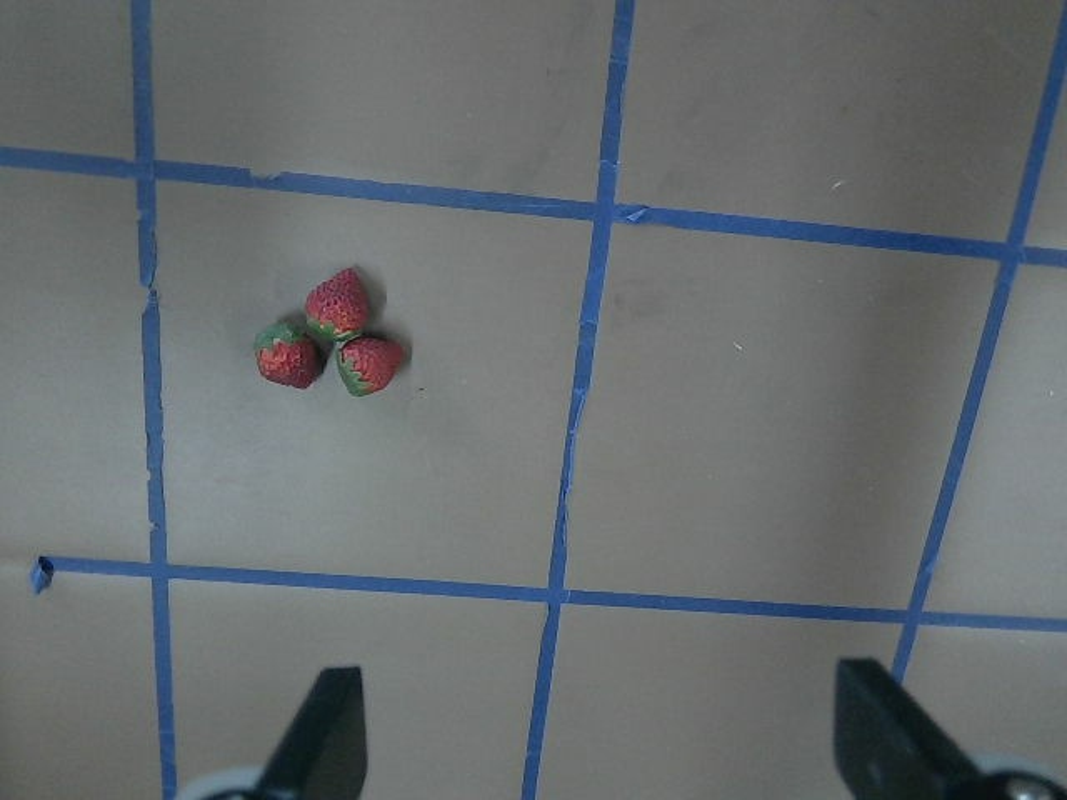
A gripper closing on the strawberry at column 287, row 354 needs an opening of about 37 millimetres.
